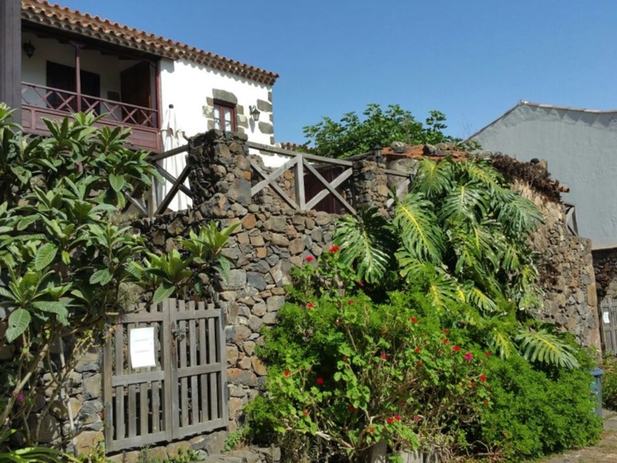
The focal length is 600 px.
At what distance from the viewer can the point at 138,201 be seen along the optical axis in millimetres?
8088

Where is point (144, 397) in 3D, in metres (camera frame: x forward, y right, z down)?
(5.08, -1.39, 1.41)

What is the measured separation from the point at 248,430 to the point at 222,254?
1751 mm

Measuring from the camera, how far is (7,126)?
4755 mm

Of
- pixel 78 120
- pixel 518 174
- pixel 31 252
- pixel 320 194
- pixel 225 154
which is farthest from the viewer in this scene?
pixel 518 174

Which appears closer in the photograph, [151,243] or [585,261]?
[151,243]

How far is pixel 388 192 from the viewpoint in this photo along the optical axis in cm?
862

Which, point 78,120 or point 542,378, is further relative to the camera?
point 542,378

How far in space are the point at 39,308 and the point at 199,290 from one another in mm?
1618

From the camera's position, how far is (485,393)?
5835 millimetres

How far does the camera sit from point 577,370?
7190mm

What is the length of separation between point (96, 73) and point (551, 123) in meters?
12.2

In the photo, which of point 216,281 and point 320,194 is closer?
point 216,281

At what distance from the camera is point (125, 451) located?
195 inches

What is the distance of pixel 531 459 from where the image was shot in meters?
6.29

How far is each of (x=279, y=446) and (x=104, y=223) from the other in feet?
8.61

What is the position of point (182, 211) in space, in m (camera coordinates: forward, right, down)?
(6.71, -1.41, -0.22)

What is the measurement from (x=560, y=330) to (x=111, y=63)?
11.5 meters

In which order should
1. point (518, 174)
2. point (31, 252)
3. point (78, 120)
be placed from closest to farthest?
point (31, 252) → point (78, 120) → point (518, 174)

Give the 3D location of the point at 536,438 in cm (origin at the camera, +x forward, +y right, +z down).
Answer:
(627, 236, 214)

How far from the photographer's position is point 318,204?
984 cm

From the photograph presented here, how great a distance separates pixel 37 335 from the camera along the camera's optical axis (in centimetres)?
442

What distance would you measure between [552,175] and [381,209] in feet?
34.9
